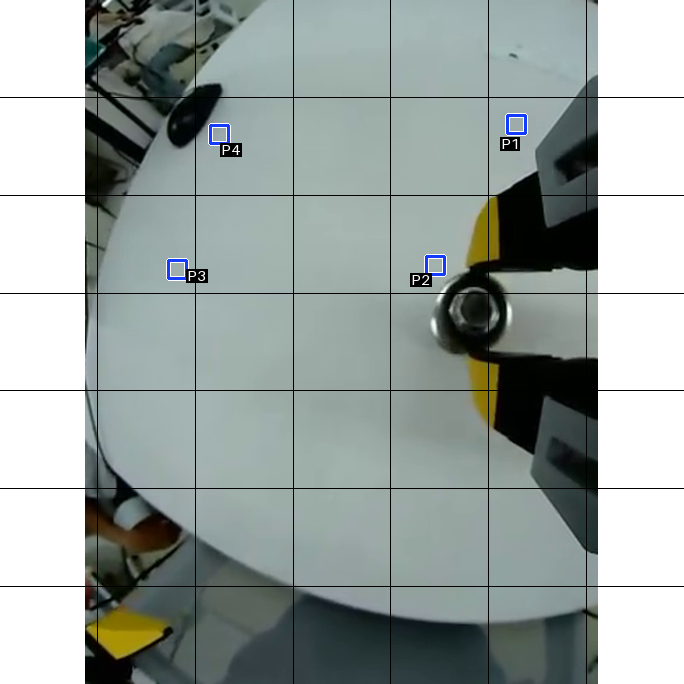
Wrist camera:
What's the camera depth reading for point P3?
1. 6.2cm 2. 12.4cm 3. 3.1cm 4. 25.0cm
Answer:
4
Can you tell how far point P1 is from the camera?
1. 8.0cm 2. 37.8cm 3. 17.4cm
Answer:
3
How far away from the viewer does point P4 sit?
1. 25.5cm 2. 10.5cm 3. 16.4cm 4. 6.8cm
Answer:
1
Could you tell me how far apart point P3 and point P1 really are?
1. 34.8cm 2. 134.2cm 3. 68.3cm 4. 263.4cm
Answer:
1
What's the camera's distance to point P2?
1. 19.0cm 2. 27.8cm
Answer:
1
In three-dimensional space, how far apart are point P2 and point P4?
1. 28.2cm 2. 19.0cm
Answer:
1
